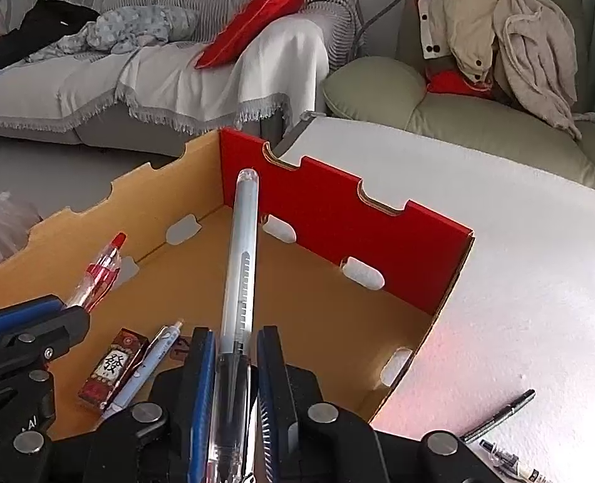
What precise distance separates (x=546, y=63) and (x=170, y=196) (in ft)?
3.838

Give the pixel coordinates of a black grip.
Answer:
[296,408]

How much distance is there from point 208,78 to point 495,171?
838 mm

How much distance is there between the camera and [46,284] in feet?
0.817

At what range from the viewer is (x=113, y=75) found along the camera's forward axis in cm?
109.9

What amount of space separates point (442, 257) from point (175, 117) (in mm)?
1007

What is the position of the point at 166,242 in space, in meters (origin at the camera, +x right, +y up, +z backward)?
(-0.123, -0.001, -0.347)

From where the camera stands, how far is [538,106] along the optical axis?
0.908 m

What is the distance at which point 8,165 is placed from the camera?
4.380 feet

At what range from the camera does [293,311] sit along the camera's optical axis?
0.984 ft

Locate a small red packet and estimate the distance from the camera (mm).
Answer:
(113,368), 233 mm

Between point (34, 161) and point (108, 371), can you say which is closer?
point (108, 371)

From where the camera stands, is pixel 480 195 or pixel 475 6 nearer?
pixel 480 195

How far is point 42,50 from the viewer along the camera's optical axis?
1325mm

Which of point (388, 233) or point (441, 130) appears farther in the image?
point (441, 130)

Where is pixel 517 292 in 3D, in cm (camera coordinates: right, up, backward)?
(21.4, -4.8, -32.8)

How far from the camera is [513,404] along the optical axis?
0.772ft

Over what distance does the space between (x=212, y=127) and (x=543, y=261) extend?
0.930 metres

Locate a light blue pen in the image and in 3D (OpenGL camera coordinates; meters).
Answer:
[144, 368], at (-0.102, -0.088, -0.237)

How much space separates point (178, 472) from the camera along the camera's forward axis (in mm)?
63

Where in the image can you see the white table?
[576, 312]
